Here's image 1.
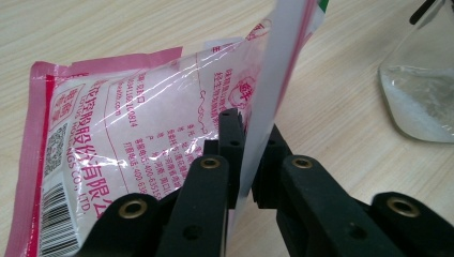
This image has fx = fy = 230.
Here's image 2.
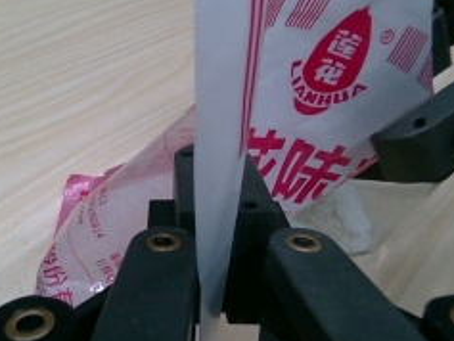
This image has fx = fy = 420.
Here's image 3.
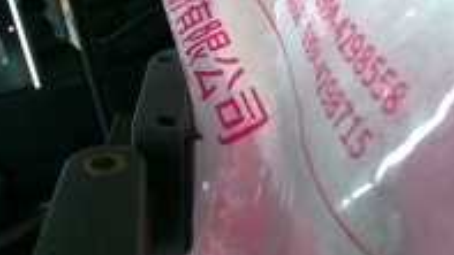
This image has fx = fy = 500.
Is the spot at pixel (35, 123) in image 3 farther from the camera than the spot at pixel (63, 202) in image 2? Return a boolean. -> True
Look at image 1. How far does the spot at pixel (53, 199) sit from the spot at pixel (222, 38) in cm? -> 16.0cm.
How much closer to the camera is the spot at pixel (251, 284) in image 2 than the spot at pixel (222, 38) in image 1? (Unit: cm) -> 11.4cm.
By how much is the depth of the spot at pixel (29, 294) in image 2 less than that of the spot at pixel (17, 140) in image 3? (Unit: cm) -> 169.7cm.
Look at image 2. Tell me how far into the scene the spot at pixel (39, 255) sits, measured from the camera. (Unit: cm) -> 18.7cm.
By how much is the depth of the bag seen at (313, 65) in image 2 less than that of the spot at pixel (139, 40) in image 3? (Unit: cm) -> 160.5cm.
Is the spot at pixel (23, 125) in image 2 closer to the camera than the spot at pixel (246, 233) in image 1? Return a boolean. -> False
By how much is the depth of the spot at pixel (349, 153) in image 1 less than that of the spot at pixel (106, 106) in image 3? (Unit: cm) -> 118.4cm.
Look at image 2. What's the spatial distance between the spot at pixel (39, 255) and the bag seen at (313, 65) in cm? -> 14.8cm.
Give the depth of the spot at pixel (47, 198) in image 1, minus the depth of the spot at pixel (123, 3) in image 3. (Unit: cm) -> -157.0cm.
